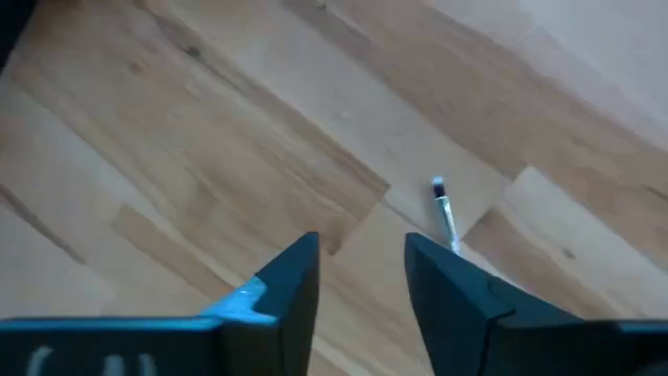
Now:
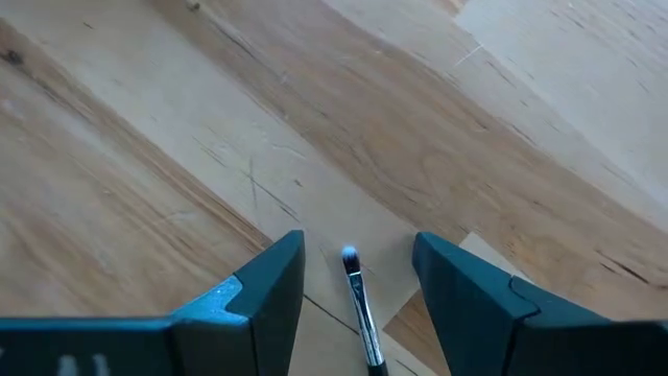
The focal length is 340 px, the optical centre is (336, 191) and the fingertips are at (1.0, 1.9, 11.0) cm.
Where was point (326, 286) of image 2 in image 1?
[418, 210]
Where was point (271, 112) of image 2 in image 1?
[381, 82]
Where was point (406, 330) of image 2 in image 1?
[479, 237]
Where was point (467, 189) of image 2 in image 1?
[526, 133]
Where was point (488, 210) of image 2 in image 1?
[543, 149]
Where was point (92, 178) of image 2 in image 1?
[249, 136]
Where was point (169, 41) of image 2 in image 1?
[304, 32]
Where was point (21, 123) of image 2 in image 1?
[198, 98]
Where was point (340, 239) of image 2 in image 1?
[428, 171]
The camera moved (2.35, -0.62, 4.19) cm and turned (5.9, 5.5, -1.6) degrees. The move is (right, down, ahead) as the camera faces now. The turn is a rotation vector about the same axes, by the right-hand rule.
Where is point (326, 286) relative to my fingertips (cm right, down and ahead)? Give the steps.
In image 1: (418, 210)
Lens distortion: small
Corrected for the turn = (418, 210) rotated by (-5.9, -5.5, 1.6) degrees = (384, 247)
Parallax in x = 384 - 326 = 58 px
Pixels from centre = 384 - 336 = 48 px
Depth = (focal length * move right - pixels from centre * move ahead) / parallax = (340 * 2.35 - 48 * 4.19) / 58 = (799 - 201.12) / 58 = 597.88 / 58 = 10.3 cm
Right of the camera = (x - centre x) * depth / focal length = (326 - 336) * 10.3 / 340 = -0.3 cm
Down from the camera = (y - centre y) * depth / focal length = (286 - 191) * 10.3 / 340 = 2.9 cm
Offset = (right, down, depth) - fingertips = (-0.3, 2.9, 10.3) - (1.0, 1.9, 11.0) = (-1.3, 1.0, -0.7) cm
Between the fingers? yes
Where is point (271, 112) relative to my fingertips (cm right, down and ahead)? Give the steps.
In image 1: (381, 82)
Lens distortion: small
Corrected for the turn = (381, 82) rotated by (-5.9, -5.5, 1.6) degrees = (350, 121)
Parallax in x = 350 - 271 = 79 px
Pixels from centre = 350 - 336 = 14 px
Depth = (focal length * move right - pixels from centre * move ahead) / parallax = (340 * 2.35 - 14 * 4.19) / 79 = (799 - 58.66) / 79 = 740.34 / 79 = 9.4 cm
Right of the camera = (x - centre x) * depth / focal length = (271 - 336) * 9.4 / 340 = -1.8 cm
Down from the camera = (y - centre y) * depth / focal length = (112 - 191) * 9.4 / 340 = -2.2 cm
Offset = (right, down, depth) - fingertips = (-1.8, -2.2, 9.4) - (1.0, 1.9, 11.0) = (-2.8, -4.1, -1.6) cm
Between the fingers? no
